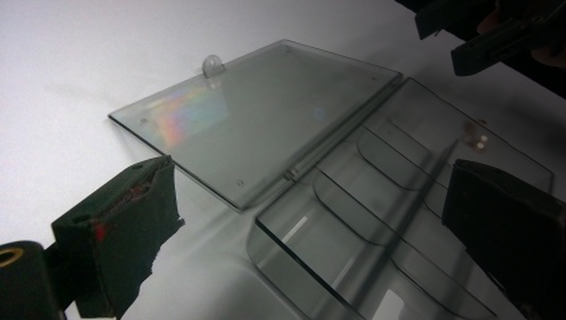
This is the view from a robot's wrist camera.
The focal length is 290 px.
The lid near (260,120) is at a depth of 0.225 m.
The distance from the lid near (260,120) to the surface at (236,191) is 0.067 m.
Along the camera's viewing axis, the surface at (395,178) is 0.221 m out.
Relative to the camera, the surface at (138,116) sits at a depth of 0.199 m.
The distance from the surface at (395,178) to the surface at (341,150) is 0.047 m.
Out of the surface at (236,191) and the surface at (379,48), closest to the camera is the surface at (236,191).
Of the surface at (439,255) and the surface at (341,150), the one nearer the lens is the surface at (439,255).
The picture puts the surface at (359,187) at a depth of 0.207 m.
